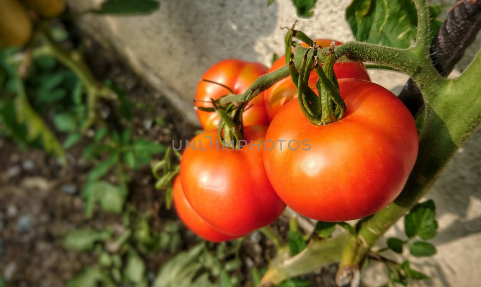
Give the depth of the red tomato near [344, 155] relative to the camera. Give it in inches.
It's 7.3 inches away.
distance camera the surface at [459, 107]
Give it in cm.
Around 20.8 centimetres.
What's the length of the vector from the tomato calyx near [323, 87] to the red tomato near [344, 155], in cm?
Just about 3.3 centimetres.
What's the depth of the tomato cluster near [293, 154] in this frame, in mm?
Around 196 millimetres.
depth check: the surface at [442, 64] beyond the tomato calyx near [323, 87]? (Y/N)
Y
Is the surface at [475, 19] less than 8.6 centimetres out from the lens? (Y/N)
N
